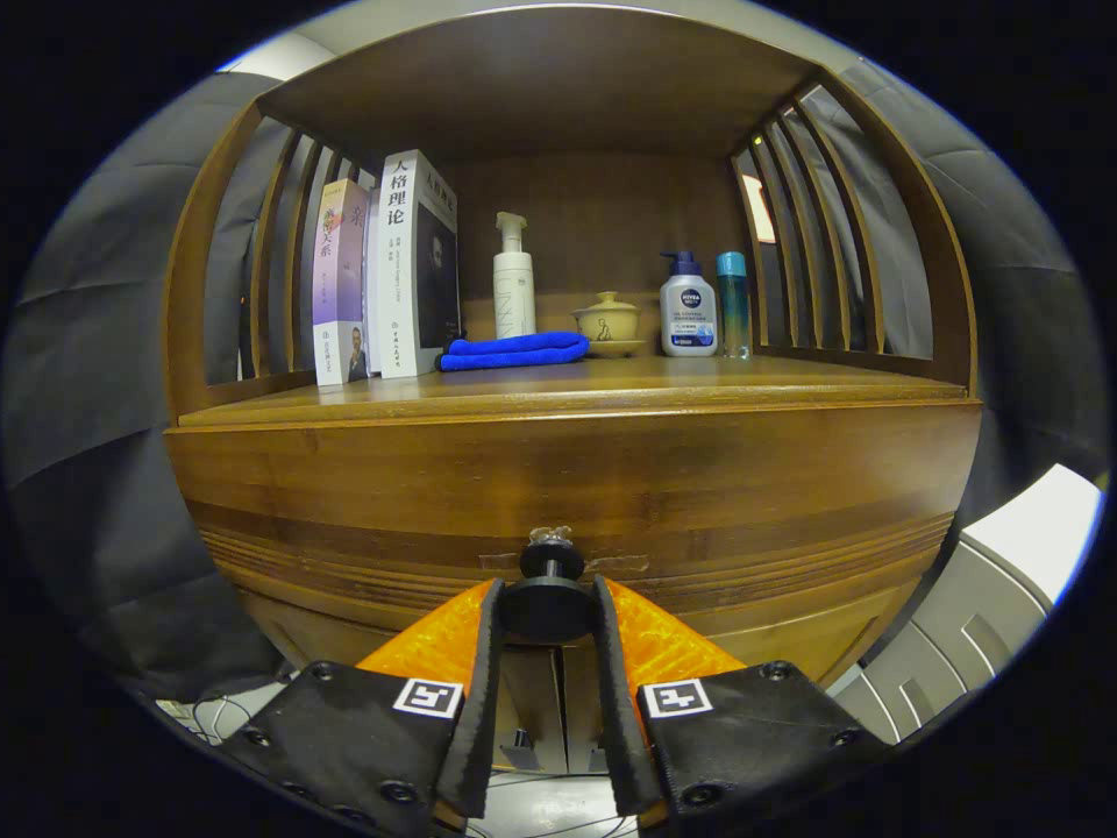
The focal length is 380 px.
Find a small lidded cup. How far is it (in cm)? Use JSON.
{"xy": [605, 319], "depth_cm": 38.3}
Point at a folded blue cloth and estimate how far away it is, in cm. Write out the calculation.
Position in the image: (517, 350)
Opposite edges: (441, 356), (589, 345)
Apparent span = √((589 − 441)² + (356 − 345)²) = 148 px
Actual span ≈ 13.4 cm
Distance from the camera = focal length × actual span / apparent span = 380 × 13.4 / 148 = 34.4 cm
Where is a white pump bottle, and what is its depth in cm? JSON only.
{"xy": [514, 279], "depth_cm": 36.7}
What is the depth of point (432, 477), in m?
0.160
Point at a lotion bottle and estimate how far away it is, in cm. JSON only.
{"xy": [688, 307], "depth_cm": 37.6}
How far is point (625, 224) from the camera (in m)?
0.434
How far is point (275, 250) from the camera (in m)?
0.250
